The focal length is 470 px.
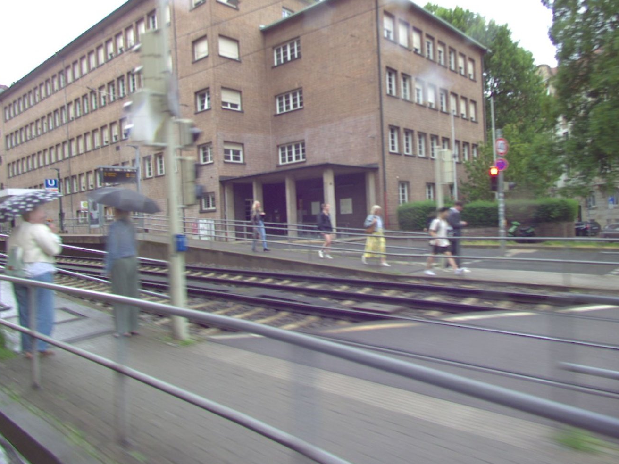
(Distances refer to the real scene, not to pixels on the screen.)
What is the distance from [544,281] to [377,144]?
1858 centimetres

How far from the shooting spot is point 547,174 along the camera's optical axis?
21342 mm

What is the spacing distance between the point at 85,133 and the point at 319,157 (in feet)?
80.8

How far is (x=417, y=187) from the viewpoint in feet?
99.3

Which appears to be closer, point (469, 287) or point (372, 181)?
point (469, 287)

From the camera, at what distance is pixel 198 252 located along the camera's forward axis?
17131 millimetres

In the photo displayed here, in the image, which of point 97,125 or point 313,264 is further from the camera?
point 97,125

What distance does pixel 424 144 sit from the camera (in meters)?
31.5

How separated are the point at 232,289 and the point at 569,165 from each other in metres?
15.4

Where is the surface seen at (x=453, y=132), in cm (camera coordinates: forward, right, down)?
(3444, 1067, -712)

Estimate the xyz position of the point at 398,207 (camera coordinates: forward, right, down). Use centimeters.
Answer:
(2849, 546, -147)

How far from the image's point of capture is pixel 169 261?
5552mm

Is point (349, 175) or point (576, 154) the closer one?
point (576, 154)

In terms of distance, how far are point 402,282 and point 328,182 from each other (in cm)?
1352

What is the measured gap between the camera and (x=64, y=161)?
4643 cm

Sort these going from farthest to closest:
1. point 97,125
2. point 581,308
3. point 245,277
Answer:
point 97,125
point 245,277
point 581,308

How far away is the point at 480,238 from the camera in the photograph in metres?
10.2

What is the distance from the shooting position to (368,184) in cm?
2695

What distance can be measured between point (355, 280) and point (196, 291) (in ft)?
12.9

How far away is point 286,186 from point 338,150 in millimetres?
4982

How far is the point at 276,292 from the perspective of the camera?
9.88 metres

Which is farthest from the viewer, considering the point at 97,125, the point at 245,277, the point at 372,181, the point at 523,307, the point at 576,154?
the point at 97,125

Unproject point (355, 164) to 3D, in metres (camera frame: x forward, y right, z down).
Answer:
(28.16, 2.76, -3.96)
